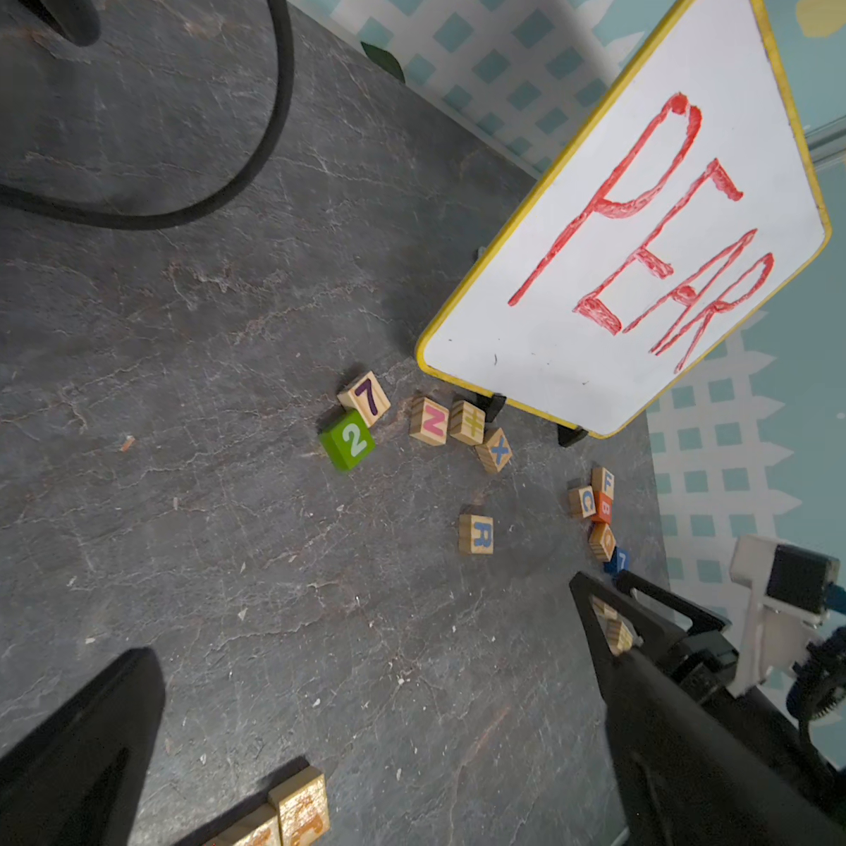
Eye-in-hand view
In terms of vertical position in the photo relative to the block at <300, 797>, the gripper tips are further up.
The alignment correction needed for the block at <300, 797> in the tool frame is 4.4 centimetres left and 21.6 centimetres down.
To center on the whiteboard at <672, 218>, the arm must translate right.
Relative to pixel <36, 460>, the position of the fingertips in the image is lower.
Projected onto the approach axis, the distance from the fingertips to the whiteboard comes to 31.5 centimetres.
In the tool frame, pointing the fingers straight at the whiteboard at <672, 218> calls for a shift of 22.0 centimetres right and 4.8 centimetres up.
